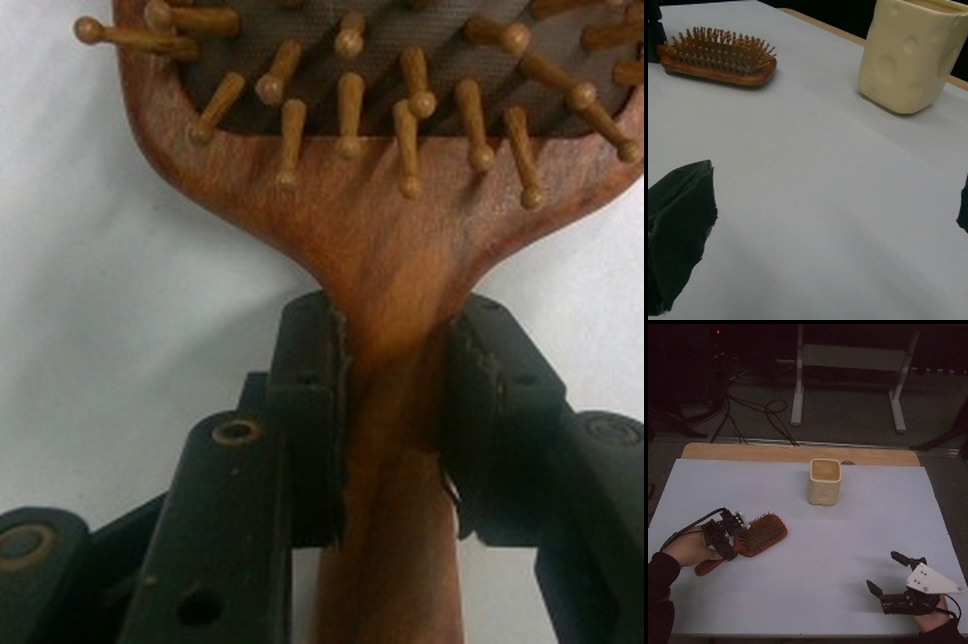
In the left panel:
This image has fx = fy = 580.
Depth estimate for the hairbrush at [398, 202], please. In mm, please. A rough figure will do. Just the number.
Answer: 78
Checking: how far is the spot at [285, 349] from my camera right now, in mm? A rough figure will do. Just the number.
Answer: 76
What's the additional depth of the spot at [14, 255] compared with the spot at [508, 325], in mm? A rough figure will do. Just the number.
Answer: 22
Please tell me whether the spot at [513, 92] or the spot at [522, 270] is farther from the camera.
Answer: spot at [522, 270]
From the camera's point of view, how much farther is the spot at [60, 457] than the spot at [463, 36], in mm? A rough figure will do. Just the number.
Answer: 41
